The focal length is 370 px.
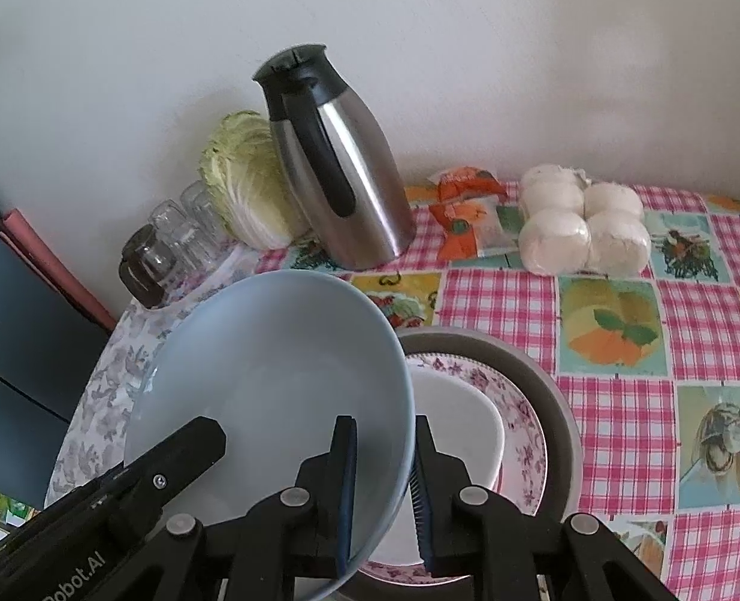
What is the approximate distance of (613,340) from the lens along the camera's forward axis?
0.967 feet

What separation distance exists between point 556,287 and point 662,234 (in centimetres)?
18.2

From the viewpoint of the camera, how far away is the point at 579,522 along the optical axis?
2.38 inches

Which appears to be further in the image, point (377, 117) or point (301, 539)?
point (377, 117)

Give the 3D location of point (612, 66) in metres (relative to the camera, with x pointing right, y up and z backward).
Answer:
(0.306, 0.311, -0.324)

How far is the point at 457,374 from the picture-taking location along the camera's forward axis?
28.7 centimetres

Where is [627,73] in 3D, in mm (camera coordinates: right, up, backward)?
(329, 306, -320)

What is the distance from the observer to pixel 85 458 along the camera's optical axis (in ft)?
1.392

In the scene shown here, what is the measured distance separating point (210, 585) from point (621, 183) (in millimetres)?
619

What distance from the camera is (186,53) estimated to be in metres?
0.443

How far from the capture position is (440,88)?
0.439 m

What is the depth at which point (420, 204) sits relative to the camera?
0.515 meters

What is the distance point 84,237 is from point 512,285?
128.3 centimetres

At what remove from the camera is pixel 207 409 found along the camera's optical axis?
0.471 feet

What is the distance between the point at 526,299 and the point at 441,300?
0.092 metres

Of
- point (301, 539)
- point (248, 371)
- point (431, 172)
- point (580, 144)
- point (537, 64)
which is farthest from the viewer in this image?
point (431, 172)

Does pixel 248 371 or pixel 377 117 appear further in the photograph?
pixel 377 117

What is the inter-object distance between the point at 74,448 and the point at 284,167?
585 millimetres

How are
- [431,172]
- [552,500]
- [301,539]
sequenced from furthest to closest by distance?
1. [431,172]
2. [552,500]
3. [301,539]

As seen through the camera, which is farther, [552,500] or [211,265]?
[211,265]

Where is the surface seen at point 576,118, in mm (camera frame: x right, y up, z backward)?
(280, 258, -403)

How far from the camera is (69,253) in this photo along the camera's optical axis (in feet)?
3.549
